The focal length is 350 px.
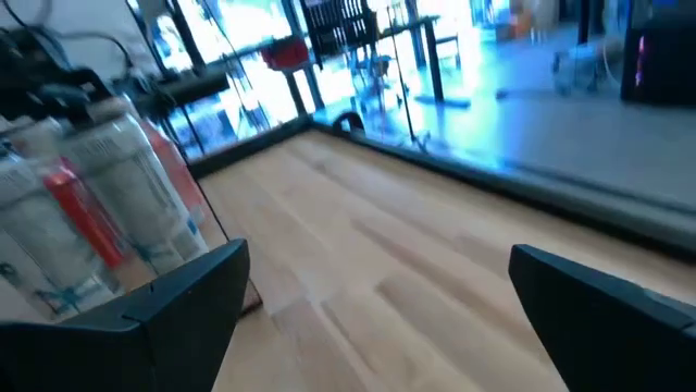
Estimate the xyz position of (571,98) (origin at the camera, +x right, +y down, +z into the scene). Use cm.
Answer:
(170.8, -77.5, 275.8)

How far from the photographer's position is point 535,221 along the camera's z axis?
1.173 feet

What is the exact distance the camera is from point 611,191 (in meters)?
1.699

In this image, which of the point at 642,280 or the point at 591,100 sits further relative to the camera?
the point at 591,100

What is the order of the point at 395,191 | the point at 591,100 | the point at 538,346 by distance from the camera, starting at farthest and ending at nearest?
the point at 591,100
the point at 395,191
the point at 538,346

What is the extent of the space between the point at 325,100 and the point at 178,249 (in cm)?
347.9

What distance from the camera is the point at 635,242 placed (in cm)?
29.9

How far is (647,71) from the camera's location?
7.544ft

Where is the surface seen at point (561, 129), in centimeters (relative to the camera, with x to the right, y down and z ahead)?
(139.5, -45.9, 236.0)

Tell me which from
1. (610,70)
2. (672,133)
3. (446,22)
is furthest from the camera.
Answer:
(446,22)

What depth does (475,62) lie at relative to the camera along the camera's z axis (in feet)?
14.118

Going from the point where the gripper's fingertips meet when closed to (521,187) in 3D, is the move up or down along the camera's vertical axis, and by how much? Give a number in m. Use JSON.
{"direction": "up", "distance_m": 0.029}

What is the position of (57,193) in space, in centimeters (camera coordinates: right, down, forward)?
(-25.1, -0.4, 29.8)

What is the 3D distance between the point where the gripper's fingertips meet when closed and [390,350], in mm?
193

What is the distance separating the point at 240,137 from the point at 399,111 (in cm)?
287.0

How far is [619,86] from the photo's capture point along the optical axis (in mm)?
2714

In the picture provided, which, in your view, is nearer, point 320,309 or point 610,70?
point 320,309

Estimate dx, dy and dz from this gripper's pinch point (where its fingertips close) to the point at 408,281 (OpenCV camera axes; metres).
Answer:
(0.041, 0.060, 0.222)

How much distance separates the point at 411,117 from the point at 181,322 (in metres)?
3.380

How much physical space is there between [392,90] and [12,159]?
3.641m

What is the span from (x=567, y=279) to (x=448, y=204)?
1.125 feet

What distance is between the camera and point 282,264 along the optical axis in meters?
0.406

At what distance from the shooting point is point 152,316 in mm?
62

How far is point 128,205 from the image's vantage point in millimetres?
298

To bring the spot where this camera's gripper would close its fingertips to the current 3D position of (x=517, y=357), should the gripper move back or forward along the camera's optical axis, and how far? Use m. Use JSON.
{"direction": "forward", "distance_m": 0.134}

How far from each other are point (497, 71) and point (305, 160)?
12.465 ft

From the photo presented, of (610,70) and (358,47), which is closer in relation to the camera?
(358,47)
